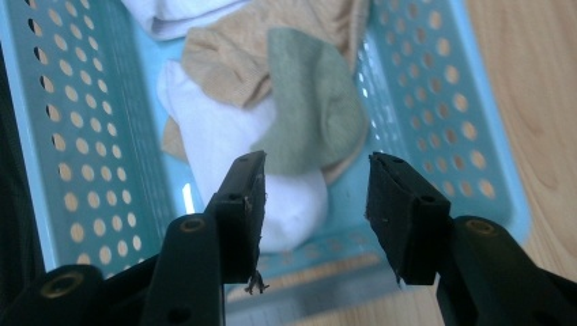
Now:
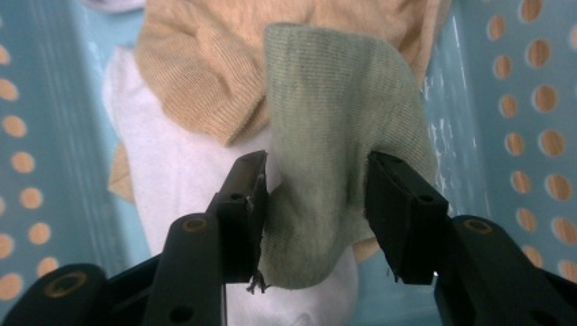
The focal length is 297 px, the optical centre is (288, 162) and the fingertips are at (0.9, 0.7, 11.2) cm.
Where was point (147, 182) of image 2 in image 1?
[192, 135]
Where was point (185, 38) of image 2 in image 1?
[211, 52]
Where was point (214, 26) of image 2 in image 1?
[229, 44]
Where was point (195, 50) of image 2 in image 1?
[218, 58]
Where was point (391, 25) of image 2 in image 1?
[333, 40]
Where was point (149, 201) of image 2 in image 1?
[193, 146]
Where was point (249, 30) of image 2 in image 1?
[250, 46]
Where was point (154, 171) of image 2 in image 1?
[196, 128]
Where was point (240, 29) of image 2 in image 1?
[244, 46]
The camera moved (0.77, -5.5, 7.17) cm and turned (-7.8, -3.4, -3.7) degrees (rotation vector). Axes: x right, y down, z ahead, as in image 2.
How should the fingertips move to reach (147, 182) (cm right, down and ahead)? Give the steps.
Match in image 1: (192, 135)
Lens distortion: small
Corrected for the turn = (192, 135) rotated by (7.8, 3.4, 3.7) degrees = (212, 89)
Parallax in y = 89 - 182 = -93 px
Pixels from centre = 89 - 162 = -73 px
Depth = (focal length * move down - pixels from centre * move ahead) / parallax = (297 * (-5.5) - (-73) * 7.17) / (-93) = (-1633.5 - (-523.41)) / (-93) = -1110.09 / (-93) = 11.9 cm
Right of the camera = (x - centre x) * depth / focal length = (147 - 288) * 11.9 / 297 = -5.6 cm
Down from the camera = (y - centre y) * depth / focal length = (182 - 162) * 11.9 / 297 = 0.8 cm
From the fingertips = (right, down, depth) - fingertips = (-5.6, 0.8, 11.9) - (0.9, 0.7, 11.2) = (-6.5, 0.1, 0.7) cm
Is that point where the fingertips would close? no
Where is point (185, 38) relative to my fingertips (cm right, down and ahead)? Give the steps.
Match in image 1: (211, 52)
Lens distortion: small
Corrected for the turn = (211, 52) rotated by (7.8, 3.4, 3.7) degrees = (234, 1)
Parallax in x = 234 - 185 = 49 px
Pixels from centre = 234 - 288 = -54 px
Depth = (focal length * move right - pixels from centre * move ahead) / parallax = (297 * 0.77 - (-54) * 7.17) / 49 = (228.69 - (-387.18)) / 49 = 615.87 / 49 = 12.6 cm
Right of the camera = (x - centre x) * depth / focal length = (185 - 288) * 12.6 / 297 = -4.4 cm
Down from the camera = (y - centre y) * depth / focal length = (38 - 162) * 12.6 / 297 = -5.3 cm
From the fingertips = (right, down, depth) - fingertips = (-4.4, -5.3, 12.6) - (0.9, 0.7, 11.2) = (-5.3, -6.0, 1.4) cm
Is that point where the fingertips would close? no
